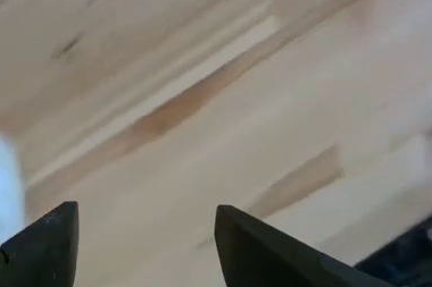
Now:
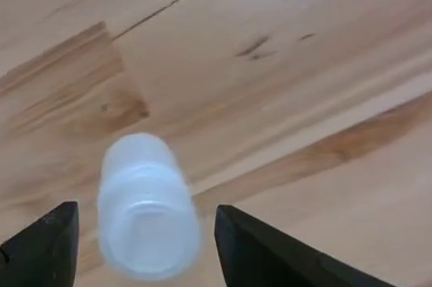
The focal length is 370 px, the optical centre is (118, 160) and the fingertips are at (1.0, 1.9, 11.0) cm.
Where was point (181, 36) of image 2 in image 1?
out of view
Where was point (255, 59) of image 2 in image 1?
[70, 59]
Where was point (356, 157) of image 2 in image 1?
[168, 129]
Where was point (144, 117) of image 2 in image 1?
out of view
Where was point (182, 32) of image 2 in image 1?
out of view
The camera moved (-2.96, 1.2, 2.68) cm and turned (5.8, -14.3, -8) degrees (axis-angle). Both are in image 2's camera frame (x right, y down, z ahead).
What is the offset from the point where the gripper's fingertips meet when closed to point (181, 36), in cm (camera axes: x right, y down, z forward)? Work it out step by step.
Same point in image 1: out of view, so can't triangulate
Depth ≈ 14.9 cm
Right of the camera = (x - centre x) × depth / focal length = (181 - 118) × 14.9 / 370 = 2.5 cm
Down from the camera = (y - centre y) × depth / focal length = (36 - 160) × 14.9 / 370 = -5.0 cm
Offset = (right, down, depth) - fingertips = (2.5, -5.0, 14.9) - (1.0, 1.9, 11.0) = (1.5, -6.9, 3.9) cm
Between the fingers? no
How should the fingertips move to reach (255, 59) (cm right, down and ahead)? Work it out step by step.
Same point in image 1: (70, 59)
Lens distortion: small
Without the rotation = (70, 59) rotated by (-5.8, 14.3, 8) degrees = (174, 99)
Shift in x = 174 - 255 = -81 px
Pixels from centre = 174 - 118 = 56 px
Depth = (focal length × move right - pixels from centre × move ahead) / shift = (370 × (-2.96) - 56 × 2.68) / (-81) = (-1095.2 - 150.08) / (-81) = -1245.28 / (-81) = 15.4 cm
Right of the camera = (x - centre x) × depth / focal length = (255 - 118) × 15.4 / 370 = 5.7 cm
Down from the camera = (y - centre y) × depth / focal length = (59 - 160) × 15.4 / 370 = -4.2 cm
Offset = (right, down, depth) - fingertips = (5.7, -4.2, 15.4) - (1.0, 1.9, 11.0) = (4.7, -6.1, 4.4) cm
Between the fingers? no
